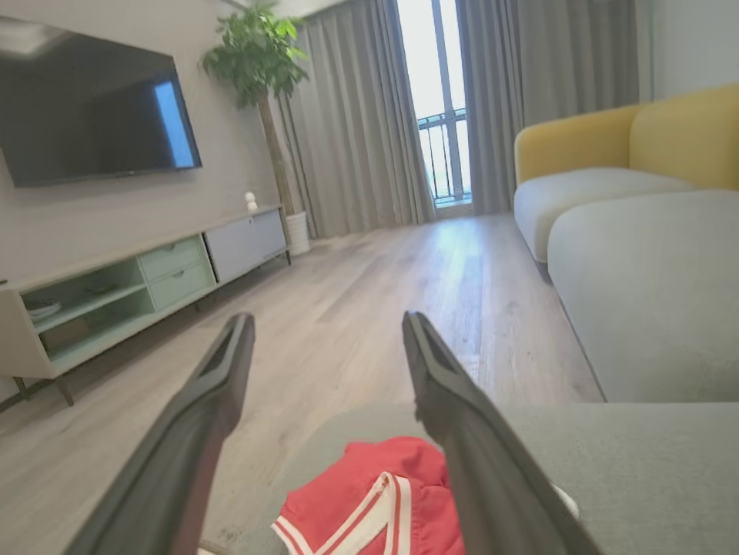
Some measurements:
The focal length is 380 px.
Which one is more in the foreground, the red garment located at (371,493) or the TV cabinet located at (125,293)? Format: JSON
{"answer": "red garment"}
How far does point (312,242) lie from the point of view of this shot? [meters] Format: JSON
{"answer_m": 3.94}
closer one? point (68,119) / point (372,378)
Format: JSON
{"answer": "point (372,378)"}
